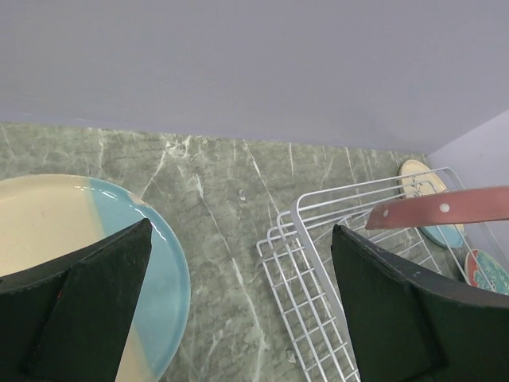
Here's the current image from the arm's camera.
<question>If the end effector travels 21 centimeters straight along where it's pointed, does it stop short of the speckled plate at <80, 210>? Write 1 for yes and 0 for no.</question>
<answer>0</answer>
<question>How far left or right of the fingertips is the speckled plate at <80, 210>, in centimetres? Number only. Positive means right.</question>
<answer>-15.3</answer>
